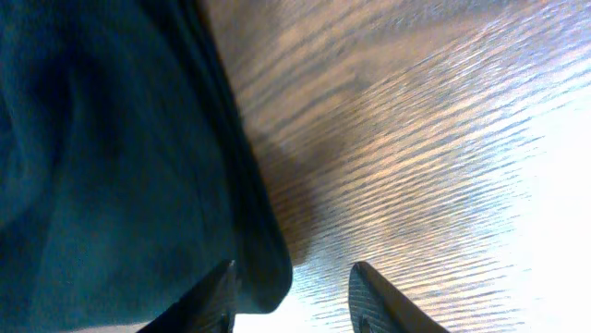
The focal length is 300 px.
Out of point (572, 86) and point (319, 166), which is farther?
point (319, 166)

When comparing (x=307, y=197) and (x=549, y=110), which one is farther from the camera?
(x=307, y=197)

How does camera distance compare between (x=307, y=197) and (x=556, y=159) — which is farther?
(x=307, y=197)

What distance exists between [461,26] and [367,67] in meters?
0.026

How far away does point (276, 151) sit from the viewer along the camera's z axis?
0.356 ft

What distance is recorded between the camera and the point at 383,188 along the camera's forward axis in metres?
0.099

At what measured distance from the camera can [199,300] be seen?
0.216ft

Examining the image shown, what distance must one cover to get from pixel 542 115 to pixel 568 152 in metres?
0.012

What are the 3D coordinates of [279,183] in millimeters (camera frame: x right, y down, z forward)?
(-5, 7, 112)

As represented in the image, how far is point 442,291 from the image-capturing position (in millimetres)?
101

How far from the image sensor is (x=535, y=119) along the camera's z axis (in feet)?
0.260

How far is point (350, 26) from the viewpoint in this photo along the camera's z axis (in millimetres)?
89

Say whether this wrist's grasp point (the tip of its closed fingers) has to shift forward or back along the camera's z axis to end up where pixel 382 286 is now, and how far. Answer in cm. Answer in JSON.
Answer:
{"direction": "back", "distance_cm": 2.1}

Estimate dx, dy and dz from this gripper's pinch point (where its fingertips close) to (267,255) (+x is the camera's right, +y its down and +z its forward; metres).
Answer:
(-0.010, 0.002, 0.026)

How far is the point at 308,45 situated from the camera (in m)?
0.094

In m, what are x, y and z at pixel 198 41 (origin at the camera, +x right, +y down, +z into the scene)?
(-0.033, -0.043, 0.104)

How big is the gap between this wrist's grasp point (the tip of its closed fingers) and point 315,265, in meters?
0.023

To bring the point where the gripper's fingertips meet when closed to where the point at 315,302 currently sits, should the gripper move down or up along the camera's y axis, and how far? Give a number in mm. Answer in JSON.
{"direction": "down", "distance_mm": 21}

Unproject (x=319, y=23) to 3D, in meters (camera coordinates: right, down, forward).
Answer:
(0.008, -0.043, 0.092)

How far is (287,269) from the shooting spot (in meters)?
0.121

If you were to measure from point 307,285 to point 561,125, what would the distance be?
0.097 metres

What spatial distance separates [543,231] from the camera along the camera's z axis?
8.6 cm

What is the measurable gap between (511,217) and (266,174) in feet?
0.261

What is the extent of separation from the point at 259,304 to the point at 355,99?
0.097 metres

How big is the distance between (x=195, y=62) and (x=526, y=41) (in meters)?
0.099
